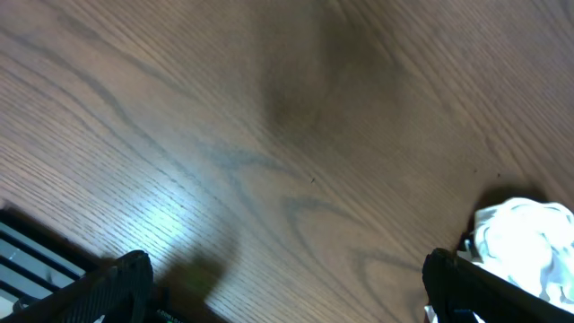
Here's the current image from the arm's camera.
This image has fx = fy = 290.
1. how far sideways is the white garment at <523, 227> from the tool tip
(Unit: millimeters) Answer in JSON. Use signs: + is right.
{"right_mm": 297}
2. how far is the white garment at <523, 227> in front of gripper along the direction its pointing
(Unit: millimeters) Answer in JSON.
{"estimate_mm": 222}
